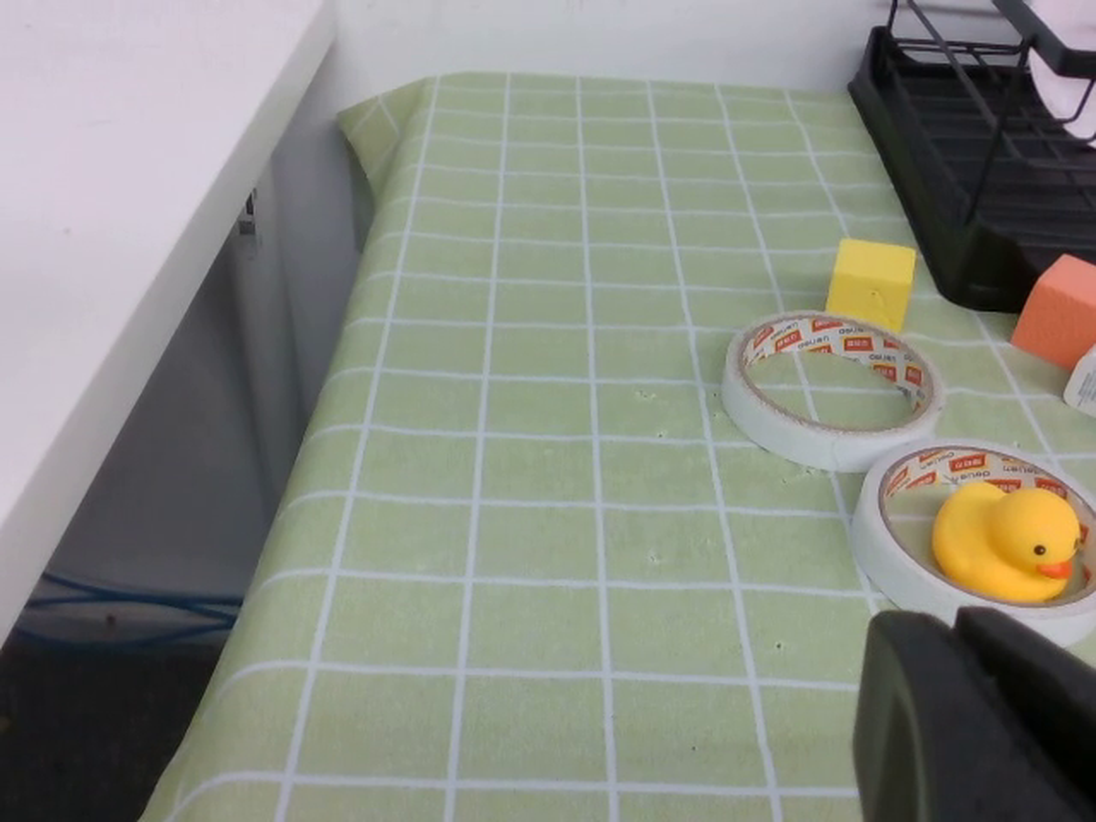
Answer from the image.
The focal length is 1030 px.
farther target (the yellow block at x=874, y=273, the duck): the yellow block
width of the tape roll at x=812, y=444 in scene: 4 in
straight-line distance the tape roll at x=812, y=444 to the orange block at x=1055, y=329: 6 in
